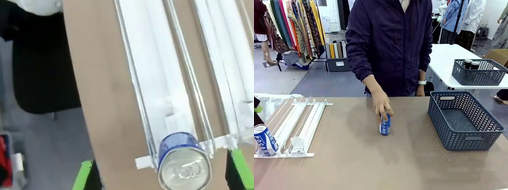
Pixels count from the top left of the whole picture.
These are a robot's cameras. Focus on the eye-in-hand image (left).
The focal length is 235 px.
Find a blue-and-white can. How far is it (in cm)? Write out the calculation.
Location: (185, 170)
Endpoints: (157, 164), (210, 164)
Apparent size = 210 - 157 = 53 px
Actual size: about 5.0 cm
Depth = focal length * actual size / apparent size = 235 * 5.0 / 53 = 22.2 cm
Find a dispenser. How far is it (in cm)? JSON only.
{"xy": [159, 77], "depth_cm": 34.9}
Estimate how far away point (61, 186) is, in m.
1.230
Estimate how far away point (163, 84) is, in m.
0.348
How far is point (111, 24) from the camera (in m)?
0.358
